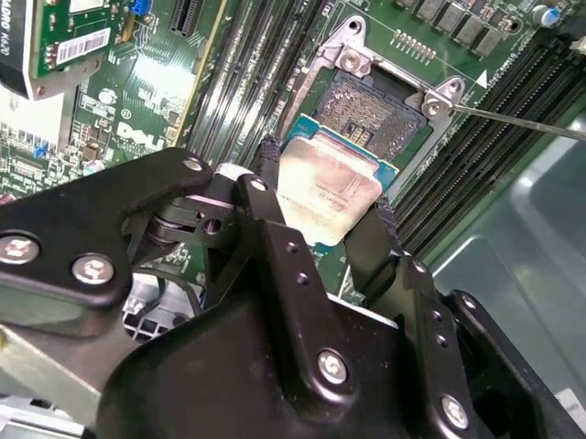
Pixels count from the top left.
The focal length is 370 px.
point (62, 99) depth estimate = 17.3 centimeters.
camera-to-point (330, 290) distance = 25.4 centimeters.
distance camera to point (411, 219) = 21.4 centimeters.
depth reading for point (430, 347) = 8.0 centimeters.
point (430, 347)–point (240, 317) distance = 4.3 centimeters.
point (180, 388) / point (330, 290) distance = 20.7 centimeters.
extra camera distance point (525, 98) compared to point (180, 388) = 11.7 centimeters.
